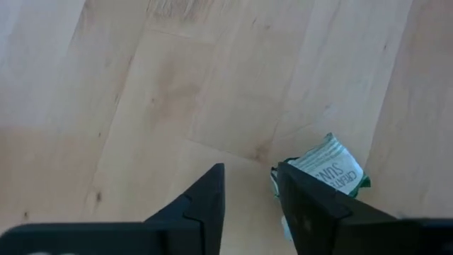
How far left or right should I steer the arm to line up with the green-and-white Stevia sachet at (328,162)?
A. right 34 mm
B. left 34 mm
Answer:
A
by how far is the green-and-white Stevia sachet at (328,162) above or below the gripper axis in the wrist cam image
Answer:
up 7 mm
